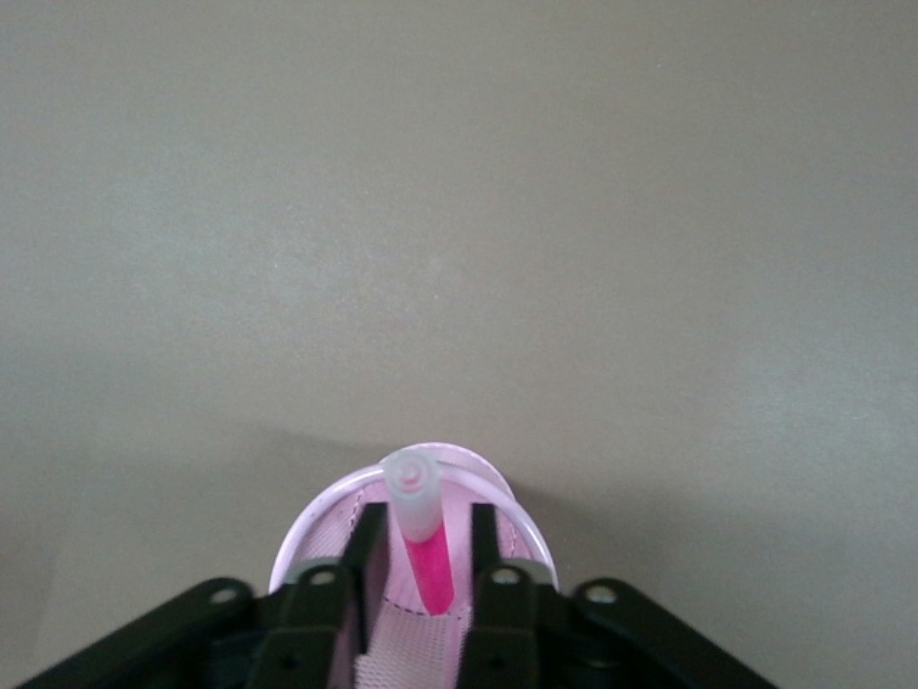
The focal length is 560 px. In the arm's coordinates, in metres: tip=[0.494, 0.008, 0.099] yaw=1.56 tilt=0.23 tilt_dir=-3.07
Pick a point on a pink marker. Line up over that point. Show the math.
Pink marker: at (412, 472)
Going straight down, the gripper lands at: (429, 556)
Offset right in the picture ≈ -0.002 m
Offset up in the picture ≈ 0.027 m
Picture right, in the arm's axes = (cos(yaw), sin(yaw)) = (cos(1.56), sin(1.56)) = (0.011, 1.000)
Picture up, in the arm's axes = (-sin(yaw), cos(yaw)) = (-1.000, 0.011)
Move = offset right × picture right + offset up × picture up = -0.002 × (0.011, 1.000) + 0.027 × (-1.000, 0.011) = (-0.027, -0.002) m
Goal = tip + move = (0.494, 0.008) + (-0.027, -0.002) = (0.467, 0.006) m
Distance to move = √((-0.027)² + (-0.002)²) = 0.027 m
Lined up before the move (within 0.02 m)? 0.027 ≥ 0.02, so no
